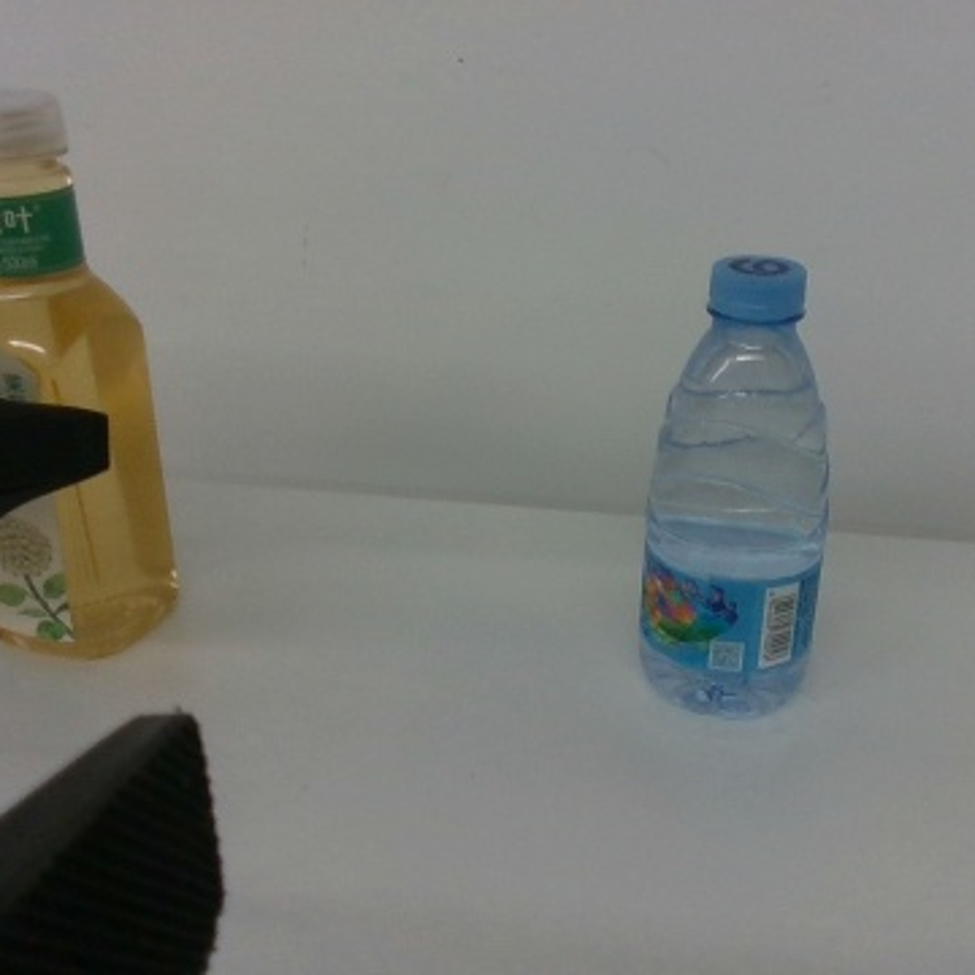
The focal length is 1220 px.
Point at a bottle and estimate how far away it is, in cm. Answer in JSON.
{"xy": [39, 326], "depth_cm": 42.9}
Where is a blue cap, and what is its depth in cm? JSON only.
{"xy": [754, 283], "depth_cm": 42.4}
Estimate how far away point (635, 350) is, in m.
0.647
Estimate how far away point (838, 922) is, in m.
0.377
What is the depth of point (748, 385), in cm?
43.2
